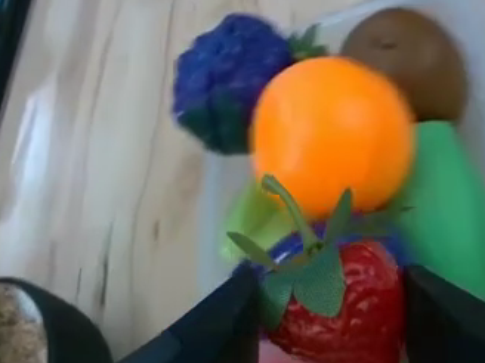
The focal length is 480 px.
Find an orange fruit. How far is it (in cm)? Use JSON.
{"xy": [333, 120], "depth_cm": 14.1}
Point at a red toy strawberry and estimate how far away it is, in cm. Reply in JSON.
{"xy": [333, 289], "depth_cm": 8.9}
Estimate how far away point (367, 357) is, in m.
0.093
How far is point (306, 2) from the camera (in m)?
0.298
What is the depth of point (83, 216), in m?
0.311
